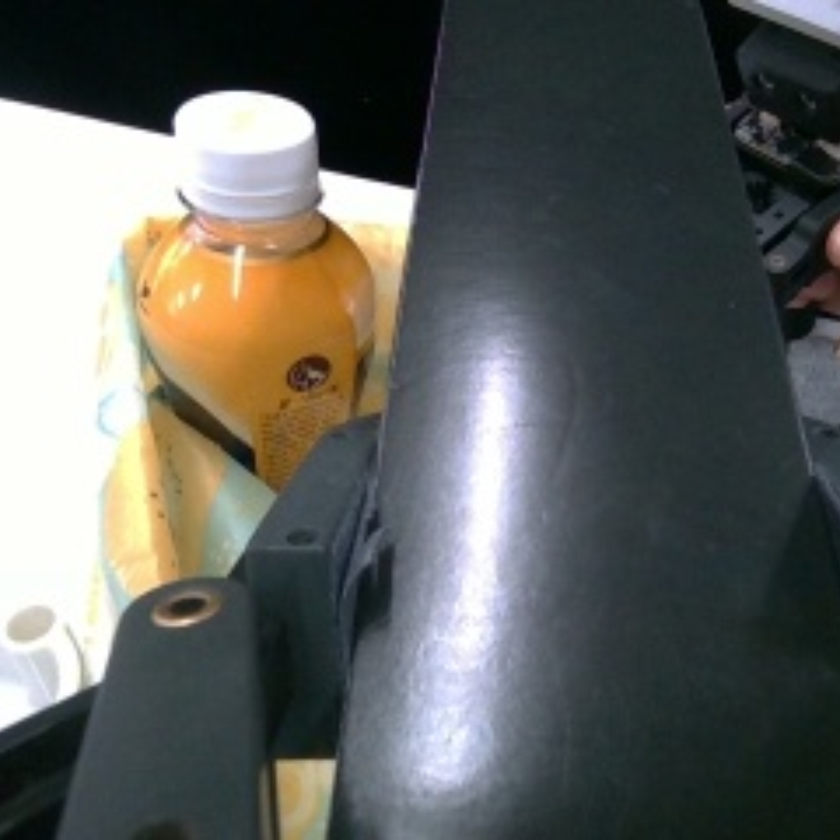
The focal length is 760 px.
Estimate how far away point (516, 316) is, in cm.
9.9
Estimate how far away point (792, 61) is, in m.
0.254
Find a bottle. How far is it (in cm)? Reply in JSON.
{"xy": [253, 278], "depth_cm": 17.7}
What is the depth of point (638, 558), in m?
0.079
